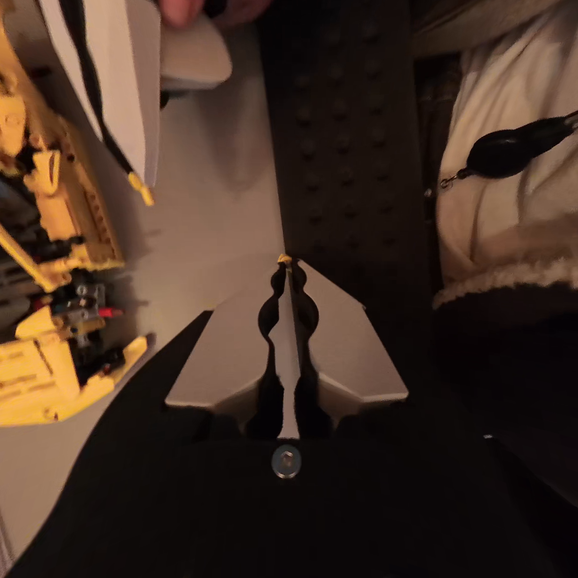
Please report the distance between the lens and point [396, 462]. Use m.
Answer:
Point [396, 462] appears at a camera distance of 0.049 m.
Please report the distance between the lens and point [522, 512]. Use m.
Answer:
Point [522, 512] appears at a camera distance of 0.139 m.
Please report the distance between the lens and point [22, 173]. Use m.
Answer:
Point [22, 173] appears at a camera distance of 0.157 m.
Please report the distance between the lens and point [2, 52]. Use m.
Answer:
Point [2, 52] appears at a camera distance of 0.141 m.
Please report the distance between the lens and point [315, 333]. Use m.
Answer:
Point [315, 333] appears at a camera distance of 0.085 m.
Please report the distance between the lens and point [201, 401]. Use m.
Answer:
Point [201, 401] appears at a camera distance of 0.065 m.
